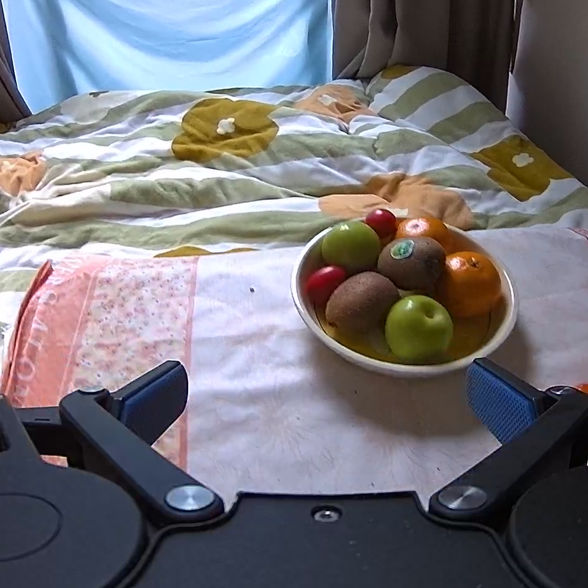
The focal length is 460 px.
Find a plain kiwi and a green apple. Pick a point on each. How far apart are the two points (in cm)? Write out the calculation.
Plain kiwi: pixel (359, 304), depth ≈ 36.2 cm
Green apple: pixel (418, 324), depth ≈ 33.4 cm
Difference across the image ≈ 4.3 cm
Depth difference = 36.2 - 33.4 = 2.8 cm
Distance = √(difference across the image² + depth difference²) = √(4.3² + 2.8²) = 5.1 cm
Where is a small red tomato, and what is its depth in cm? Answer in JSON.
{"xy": [321, 285], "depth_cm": 39.8}
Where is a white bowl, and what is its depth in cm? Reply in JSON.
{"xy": [500, 327], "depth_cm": 36.4}
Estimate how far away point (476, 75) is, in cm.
144.6
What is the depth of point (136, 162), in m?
0.965
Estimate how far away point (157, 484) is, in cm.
6.3
